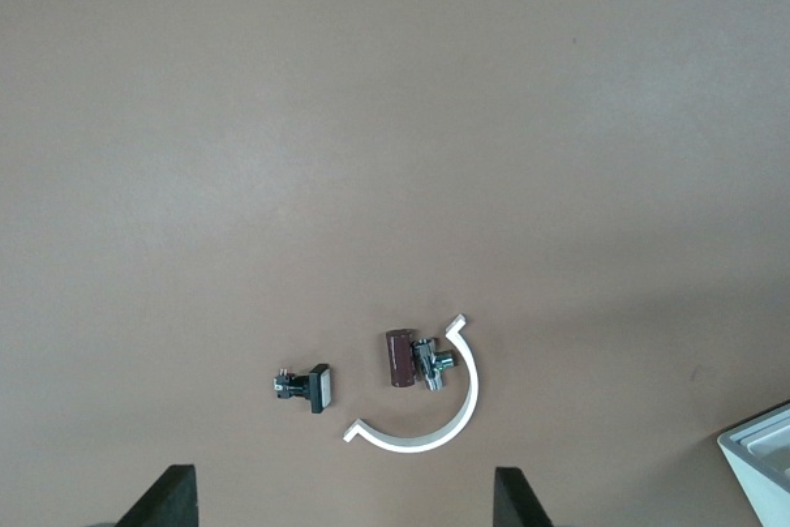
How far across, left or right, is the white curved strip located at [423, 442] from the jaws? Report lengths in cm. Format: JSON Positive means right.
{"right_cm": 6}
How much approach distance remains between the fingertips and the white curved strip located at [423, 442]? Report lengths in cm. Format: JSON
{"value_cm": 41}
